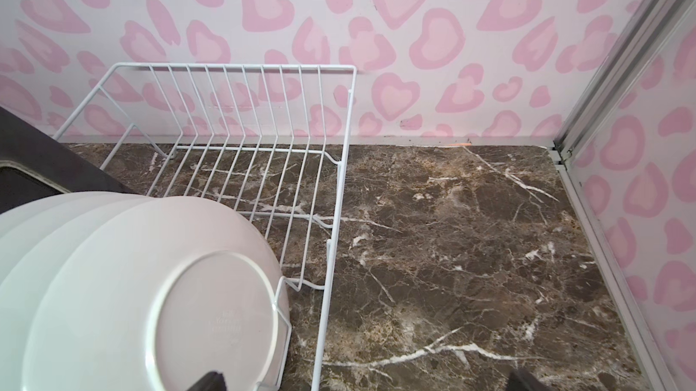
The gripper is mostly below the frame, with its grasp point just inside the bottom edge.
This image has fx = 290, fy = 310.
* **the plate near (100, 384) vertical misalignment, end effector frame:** 5.0 centimetres down.
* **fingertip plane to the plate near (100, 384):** 3.6 centimetres.
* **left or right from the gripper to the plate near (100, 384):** Left.
